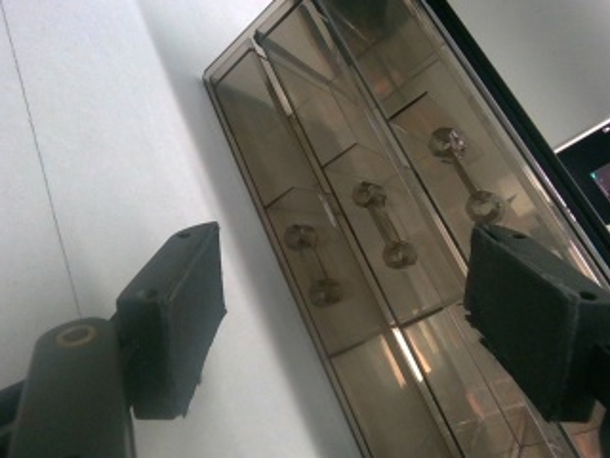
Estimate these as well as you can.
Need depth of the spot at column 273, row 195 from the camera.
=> 18.5 cm
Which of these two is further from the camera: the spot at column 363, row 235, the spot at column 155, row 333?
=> the spot at column 363, row 235
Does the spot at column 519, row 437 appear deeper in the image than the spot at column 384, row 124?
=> no
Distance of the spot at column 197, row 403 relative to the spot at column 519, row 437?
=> 10.3 cm
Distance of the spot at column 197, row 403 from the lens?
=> 11.8 cm
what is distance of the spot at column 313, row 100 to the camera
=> 17.7 cm
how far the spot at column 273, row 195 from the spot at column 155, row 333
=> 12.4 cm
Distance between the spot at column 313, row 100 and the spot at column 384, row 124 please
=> 3.6 cm
